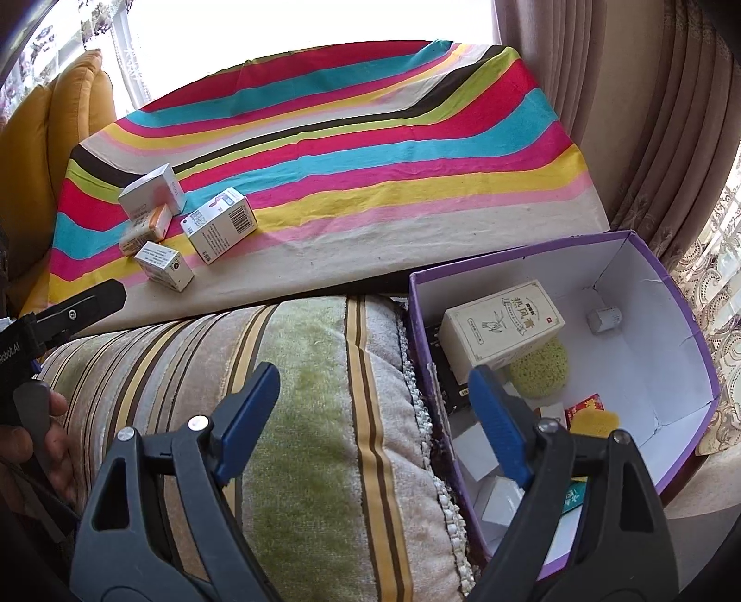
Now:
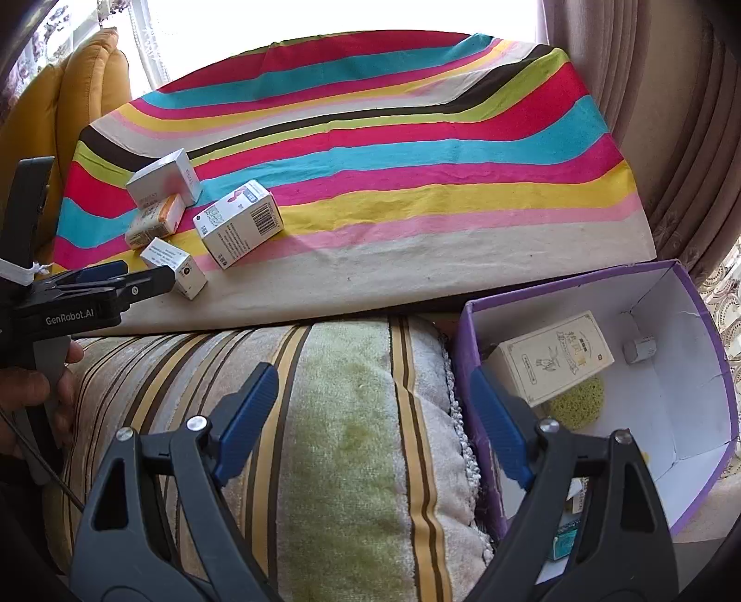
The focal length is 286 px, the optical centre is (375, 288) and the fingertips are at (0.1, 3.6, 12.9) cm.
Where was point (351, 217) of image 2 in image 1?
[315, 214]
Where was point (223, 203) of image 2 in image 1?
[206, 208]
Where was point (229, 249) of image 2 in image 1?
[212, 247]
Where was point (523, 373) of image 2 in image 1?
[469, 335]
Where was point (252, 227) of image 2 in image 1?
[231, 226]
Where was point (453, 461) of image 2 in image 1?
[400, 405]
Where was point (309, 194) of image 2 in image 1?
[280, 197]
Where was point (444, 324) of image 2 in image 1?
[401, 299]
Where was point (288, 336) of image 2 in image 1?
[259, 311]
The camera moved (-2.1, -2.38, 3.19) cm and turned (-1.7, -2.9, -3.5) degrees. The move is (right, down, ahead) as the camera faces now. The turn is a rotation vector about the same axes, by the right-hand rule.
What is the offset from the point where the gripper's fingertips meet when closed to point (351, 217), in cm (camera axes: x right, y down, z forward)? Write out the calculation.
Same point in image 1: (315, 214)
Lens distortion: too large to triangulate
Depth by eye ≈ 23.8 cm
Right of the camera ≈ -2.0 cm
Down from the camera ≈ -6.1 cm
From the fingertips = (right, down, depth) - fingertips = (-2.0, -6.1, 23.8) - (0.1, 3.6, 12.9) = (-2.1, -9.7, 10.9) cm
Between the fingers? no
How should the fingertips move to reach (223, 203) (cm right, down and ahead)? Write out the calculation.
Same point in image 1: (206, 208)
Lens distortion: too large to triangulate
Depth by eye ≈ 21.0 cm
Right of the camera ≈ -12.8 cm
Down from the camera ≈ -7.2 cm
From the fingertips = (right, down, depth) - fingertips = (-12.8, -7.2, 21.0) - (0.1, 3.6, 12.9) = (-12.9, -10.8, 8.1) cm
Between the fingers? no
